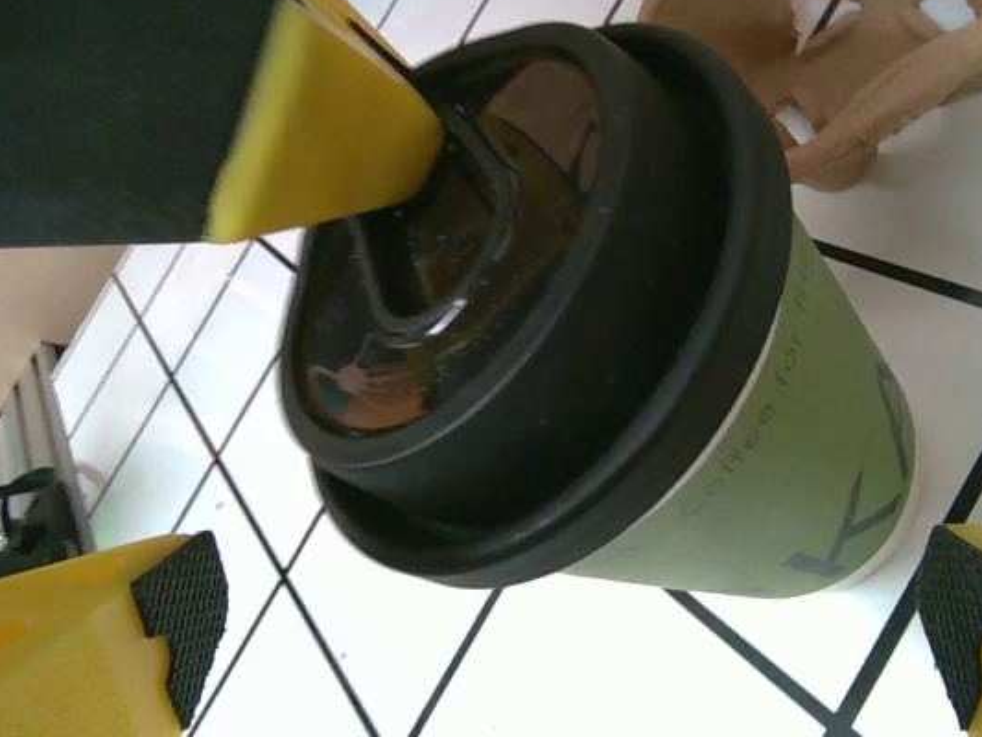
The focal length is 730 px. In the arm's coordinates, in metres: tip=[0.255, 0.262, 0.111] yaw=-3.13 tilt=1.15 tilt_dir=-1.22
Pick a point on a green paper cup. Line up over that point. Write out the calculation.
Green paper cup: at (695, 424)
Spot straight below the gripper: (570, 571)
Error right in the image ≈ 0.024 m
Error up in the image ≈ 0.011 m
Image right, in the arm's axes = (cos(yaw), sin(yaw)) = (cos(-3.13), sin(-3.13)) = (-1.000, -0.012)
Image up, in the arm's axes = (-sin(yaw), cos(yaw)) = (0.012, -1.000)
Move = error right × image right + error up × image up = 0.024 × (-1.000, -0.012) + 0.011 × (0.012, -1.000) = (-0.024, -0.011) m
New position = tip + move = (0.255, 0.262) + (-0.024, -0.011) = (0.231, 0.251) m
Length of the move = √((-0.024)² + (-0.011)²) = 0.026 m
Lined up before the move (within 0.02 m)? 0.026 ≥ 0.02, so no
